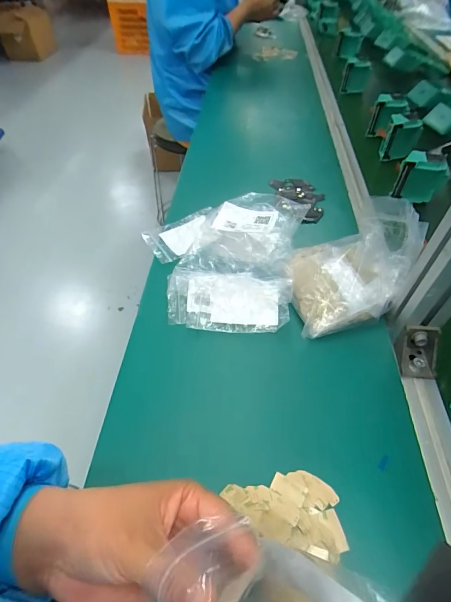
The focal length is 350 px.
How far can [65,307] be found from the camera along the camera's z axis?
2225 millimetres

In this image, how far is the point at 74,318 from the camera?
7.335 ft

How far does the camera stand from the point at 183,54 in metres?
1.006

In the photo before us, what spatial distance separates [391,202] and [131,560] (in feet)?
1.455

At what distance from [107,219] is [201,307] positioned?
1804 millimetres

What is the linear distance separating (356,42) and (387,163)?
28.49 inches

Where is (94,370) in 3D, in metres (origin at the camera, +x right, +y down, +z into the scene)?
(-0.866, 0.461, 2.304)

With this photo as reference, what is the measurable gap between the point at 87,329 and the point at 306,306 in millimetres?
2071

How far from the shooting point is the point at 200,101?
1.120 metres

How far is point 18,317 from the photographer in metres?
2.163

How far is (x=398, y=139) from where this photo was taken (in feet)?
2.187

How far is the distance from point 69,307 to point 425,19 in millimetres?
2344

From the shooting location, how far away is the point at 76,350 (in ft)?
7.279

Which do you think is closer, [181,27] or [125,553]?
[125,553]

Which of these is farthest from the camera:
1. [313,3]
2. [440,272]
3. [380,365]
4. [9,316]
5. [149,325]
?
[9,316]

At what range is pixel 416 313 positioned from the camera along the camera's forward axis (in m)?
0.356

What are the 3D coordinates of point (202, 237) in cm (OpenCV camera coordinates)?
(-3.1, -8.7, 47.5)

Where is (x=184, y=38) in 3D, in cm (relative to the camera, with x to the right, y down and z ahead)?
(-11.4, -72.5, 96.2)

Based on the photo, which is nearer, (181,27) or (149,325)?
(149,325)

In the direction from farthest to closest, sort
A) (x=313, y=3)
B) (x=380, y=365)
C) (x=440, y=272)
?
(x=313, y=3) → (x=380, y=365) → (x=440, y=272)

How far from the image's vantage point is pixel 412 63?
103.6cm

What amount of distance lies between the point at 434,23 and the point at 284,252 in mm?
1761

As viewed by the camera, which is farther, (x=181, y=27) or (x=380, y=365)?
(x=181, y=27)
